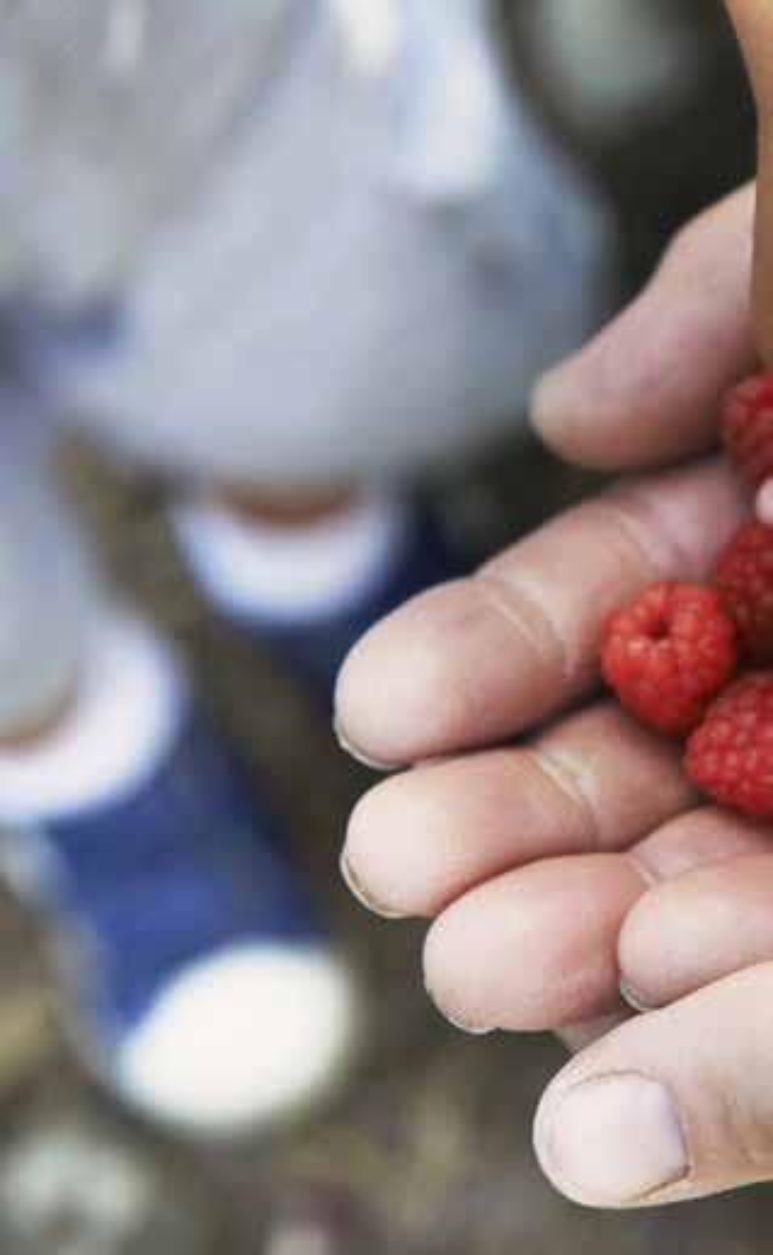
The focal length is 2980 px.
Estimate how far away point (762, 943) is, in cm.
32.8
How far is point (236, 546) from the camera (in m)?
0.51
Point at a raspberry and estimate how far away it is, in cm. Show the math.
Location: (670, 655)
Edges: (650, 725), (691, 585)
Size in the image = √((691 - 650)² + (725 - 585)²) = 146 px
True size ≈ 1.8 cm
Depth = focal length × true size / size in the image = 2980 × 1.8 / 146 = 36.7 cm
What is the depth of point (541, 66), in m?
0.51
